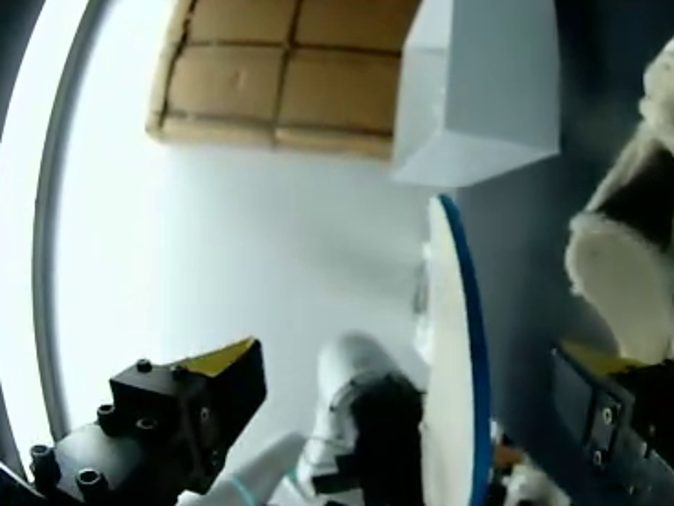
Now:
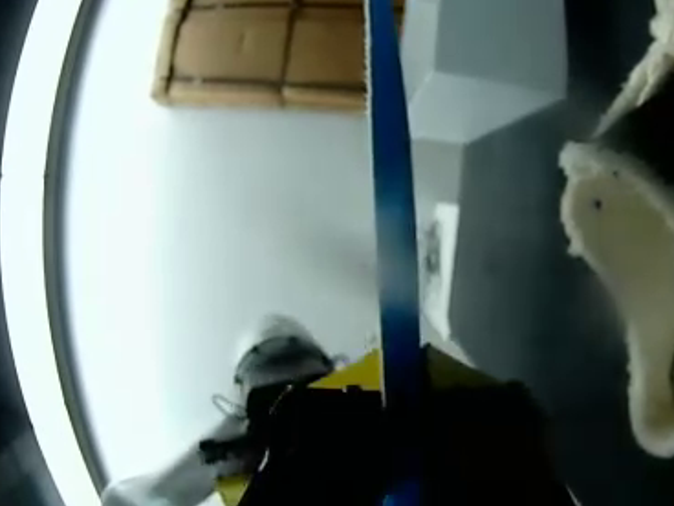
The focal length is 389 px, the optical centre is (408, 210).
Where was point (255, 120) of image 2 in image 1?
[248, 158]
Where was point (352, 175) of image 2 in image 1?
[343, 215]
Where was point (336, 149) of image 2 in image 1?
[329, 190]
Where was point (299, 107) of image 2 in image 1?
[292, 147]
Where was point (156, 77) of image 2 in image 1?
[150, 111]
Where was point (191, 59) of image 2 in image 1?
[185, 95]
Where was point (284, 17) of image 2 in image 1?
[278, 57]
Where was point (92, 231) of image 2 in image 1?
[83, 261]
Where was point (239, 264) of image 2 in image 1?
[230, 301]
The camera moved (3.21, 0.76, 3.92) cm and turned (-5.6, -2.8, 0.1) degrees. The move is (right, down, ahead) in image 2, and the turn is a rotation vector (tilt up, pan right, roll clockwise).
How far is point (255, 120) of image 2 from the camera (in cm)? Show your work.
In image 1: (248, 158)
Lens distortion: too large to triangulate
Depth by eye ~ 148.3 cm
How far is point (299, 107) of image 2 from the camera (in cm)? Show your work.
In image 1: (292, 147)
Lens distortion: small
With the camera's turn undone = (292, 147) rotated by (5.6, 2.8, -0.1) degrees = (310, 109)
Parallax in x = 310 - 299 = 11 px
Pixels from centre = 310 - 408 = -98 px
Depth = (focal length * move right - pixels from centre * move ahead) / parallax = (389 * 3.21 - (-98) * 3.92) / 11 = (1248.69 - (-384.16)) / 11 = 1632.85 / 11 = 148.4 cm
